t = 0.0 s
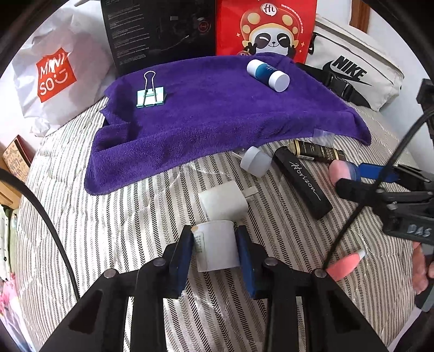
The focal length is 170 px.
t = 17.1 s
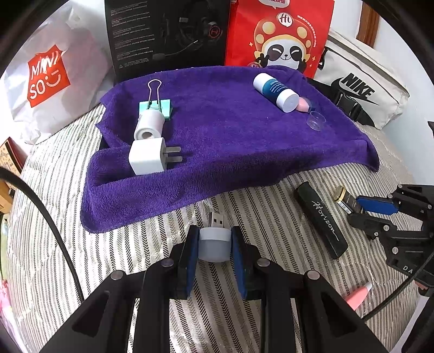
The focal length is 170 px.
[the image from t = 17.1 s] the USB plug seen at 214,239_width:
21 mm
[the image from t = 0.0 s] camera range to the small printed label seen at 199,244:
98 mm
